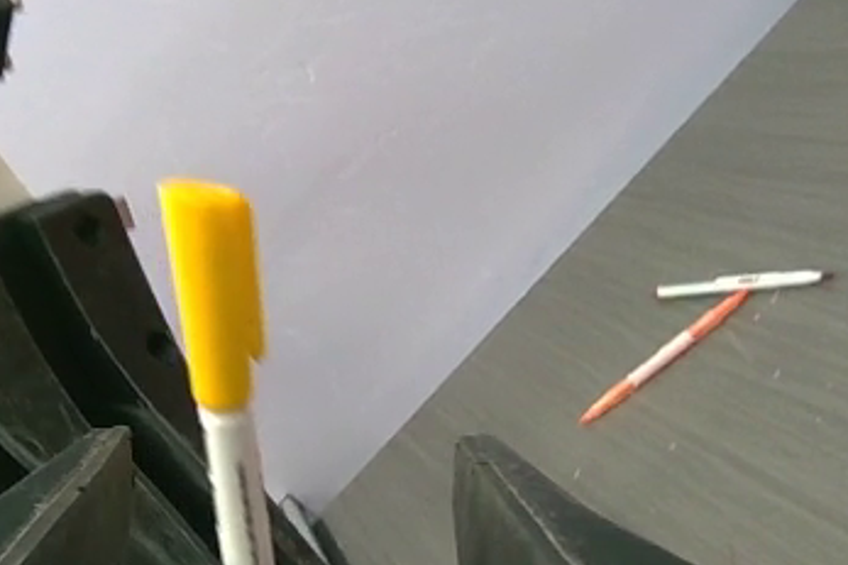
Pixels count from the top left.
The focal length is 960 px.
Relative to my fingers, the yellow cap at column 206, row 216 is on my left.
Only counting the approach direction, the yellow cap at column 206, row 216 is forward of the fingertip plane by 3.4 cm.
